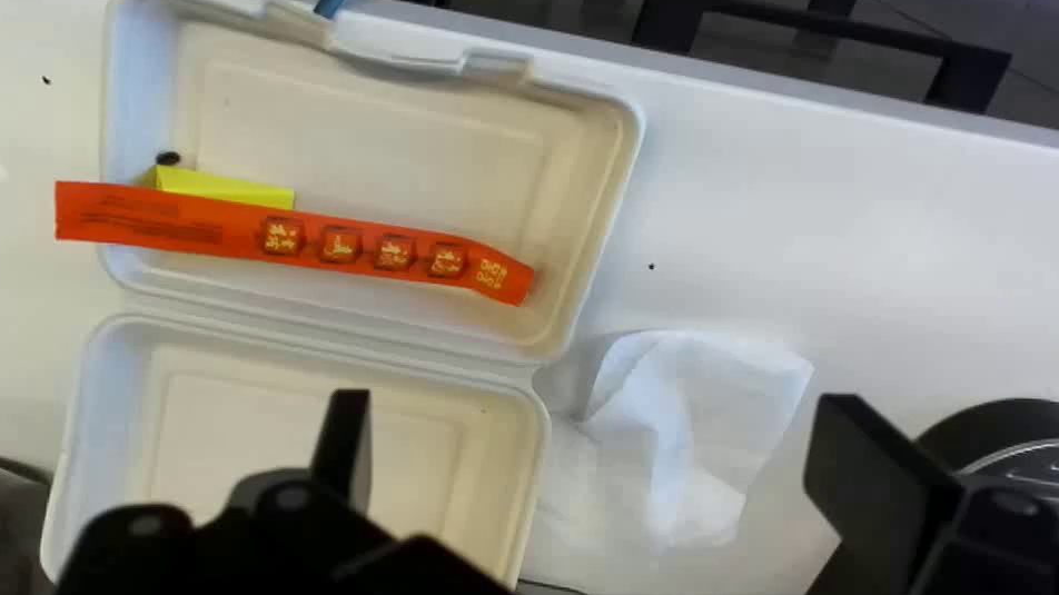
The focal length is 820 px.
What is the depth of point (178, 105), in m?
0.369
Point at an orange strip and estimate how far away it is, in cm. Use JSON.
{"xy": [108, 212], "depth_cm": 36.0}
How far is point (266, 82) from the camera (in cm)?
36.4
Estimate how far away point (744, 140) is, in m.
0.376
